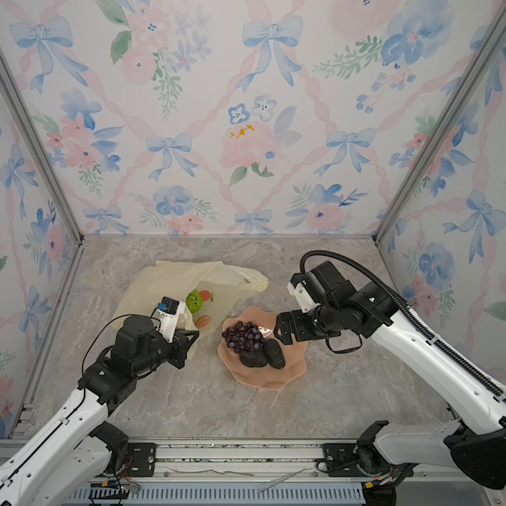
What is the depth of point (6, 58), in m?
0.805
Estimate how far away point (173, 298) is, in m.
0.689
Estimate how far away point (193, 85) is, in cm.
86.8
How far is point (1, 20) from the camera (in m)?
0.743
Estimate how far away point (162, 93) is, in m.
0.882
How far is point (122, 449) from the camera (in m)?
0.659
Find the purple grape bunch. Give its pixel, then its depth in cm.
(246, 336), 89.7 cm
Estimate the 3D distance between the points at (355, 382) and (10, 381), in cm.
95.6
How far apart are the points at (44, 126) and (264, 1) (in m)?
0.680
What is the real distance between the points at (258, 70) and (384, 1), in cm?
31.0
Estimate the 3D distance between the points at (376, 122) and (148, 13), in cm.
69.4
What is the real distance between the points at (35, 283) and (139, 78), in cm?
67.5
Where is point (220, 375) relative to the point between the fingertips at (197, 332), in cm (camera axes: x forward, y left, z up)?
12.7, -6.2, -14.6
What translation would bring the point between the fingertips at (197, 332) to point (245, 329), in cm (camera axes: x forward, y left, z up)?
15.2, -13.5, -2.3
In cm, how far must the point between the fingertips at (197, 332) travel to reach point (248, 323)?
22.0
